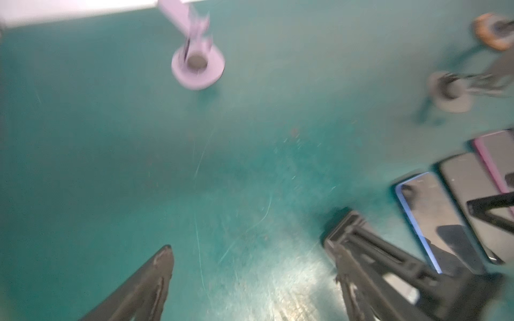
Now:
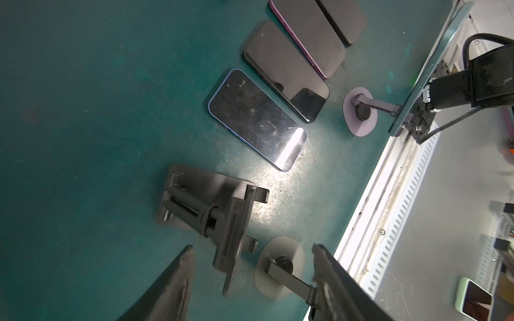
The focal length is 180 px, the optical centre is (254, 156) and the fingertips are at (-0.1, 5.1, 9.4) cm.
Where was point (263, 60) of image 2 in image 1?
[456, 179]
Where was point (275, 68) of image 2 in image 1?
[466, 192]
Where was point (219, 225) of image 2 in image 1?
[438, 283]
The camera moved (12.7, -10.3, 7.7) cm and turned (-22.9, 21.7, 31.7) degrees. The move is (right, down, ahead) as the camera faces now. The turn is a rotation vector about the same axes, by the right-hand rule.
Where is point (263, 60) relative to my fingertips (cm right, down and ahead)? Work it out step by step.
Match in image 1: (456, 179)
Lens distortion: small
Without the rotation = (456, 179) rotated by (22.9, -21.7, -31.7) degrees = (329, 34)
Shift in x = 329 − 263 = 66 px
Pixels from centre = 329 − 254 = 75 px
Depth = (focal length × move right − pixels from centre × move ahead) / shift = (180 × 12.7 − 75 × 7.7) / 66 = (2286 − 577.5) / 66 = 1708.5 / 66 = 25.9 cm
Right of the camera ≈ 1.3 cm
Down from the camera ≈ -12.9 cm
From the fingertips = (right, down, depth) − fingertips = (1.3, -12.9, 25.9) − (-0.1, 5.1, 9.4) = (1.4, -18.0, 16.5) cm
Between the fingers? no
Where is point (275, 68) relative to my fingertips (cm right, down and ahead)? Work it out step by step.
Match in image 1: (466, 192)
Lens distortion: small
Without the rotation = (466, 192) rotated by (22.9, -21.7, -31.7) degrees = (337, 42)
Shift in x = 337 − 275 = 62 px
Pixels from centre = 337 − 254 = 83 px
Depth = (focal length × move right − pixels from centre × move ahead) / shift = (180 × 12.7 − 83 × 7.7) / 62 = (2286 − 639.1) / 62 = 1646.9 / 62 = 26.6 cm
Right of the camera ≈ 3.1 cm
Down from the camera ≈ -12.2 cm
From the fingertips = (right, down, depth) − fingertips = (3.1, -12.2, 26.6) − (-0.1, 5.1, 9.4) = (3.2, -17.3, 17.2) cm
Between the fingers? no
